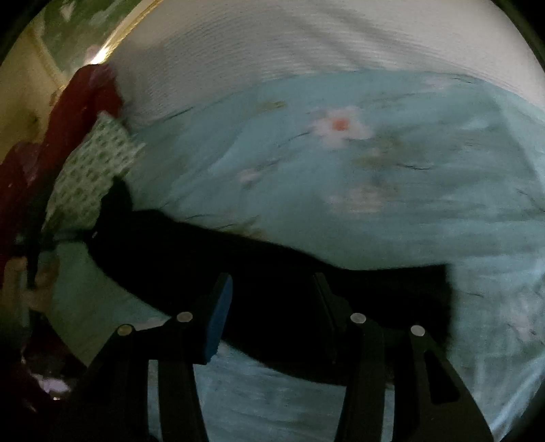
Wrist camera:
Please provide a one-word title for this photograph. Bedding
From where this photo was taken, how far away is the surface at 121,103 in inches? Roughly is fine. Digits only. 19
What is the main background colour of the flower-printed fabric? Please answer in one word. Blue
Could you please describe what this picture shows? A dark piece of fabric lies across a floral sheet, with a patterned pillow to the left and dark gripper fingers in the foreground.
